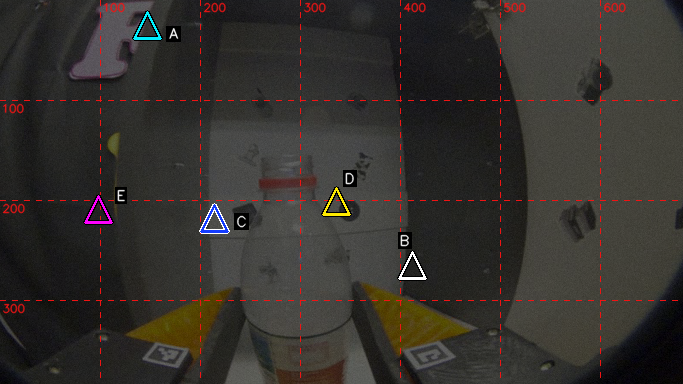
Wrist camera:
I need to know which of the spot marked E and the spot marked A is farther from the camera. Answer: the spot marked E
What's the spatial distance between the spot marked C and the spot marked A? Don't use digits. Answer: thirty-five centimetres
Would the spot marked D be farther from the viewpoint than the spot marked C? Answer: yes
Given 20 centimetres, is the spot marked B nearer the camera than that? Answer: no
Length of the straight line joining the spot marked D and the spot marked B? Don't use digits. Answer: twenty-one centimetres
